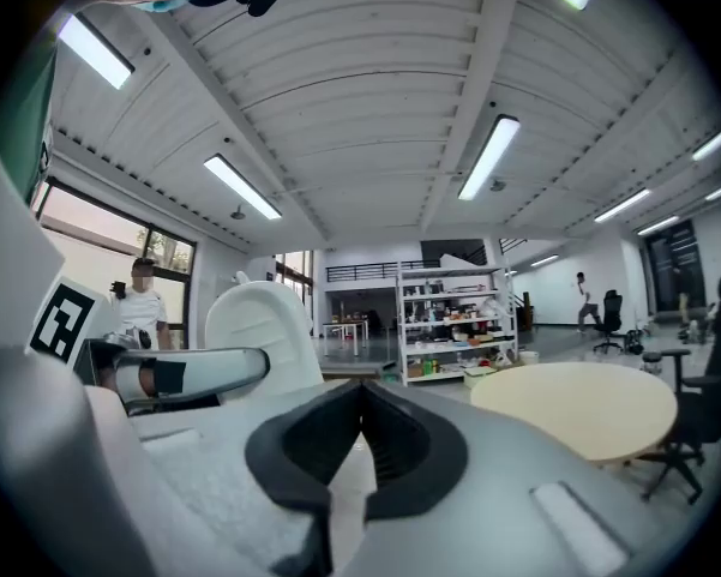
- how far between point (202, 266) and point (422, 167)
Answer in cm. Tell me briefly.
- Point (202, 266) and point (422, 167) sit about 365.5cm from each other.
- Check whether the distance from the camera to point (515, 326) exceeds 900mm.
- Yes
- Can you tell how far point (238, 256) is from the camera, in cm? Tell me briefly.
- The camera is separated from point (238, 256) by 338.0cm.
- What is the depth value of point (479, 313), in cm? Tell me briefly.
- The distance from the camera to point (479, 313) is 262.5cm.
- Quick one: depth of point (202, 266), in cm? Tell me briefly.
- The depth of point (202, 266) is 248.9cm.
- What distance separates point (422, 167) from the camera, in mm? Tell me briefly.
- Point (422, 167) has a depth from the camera of 1876mm.
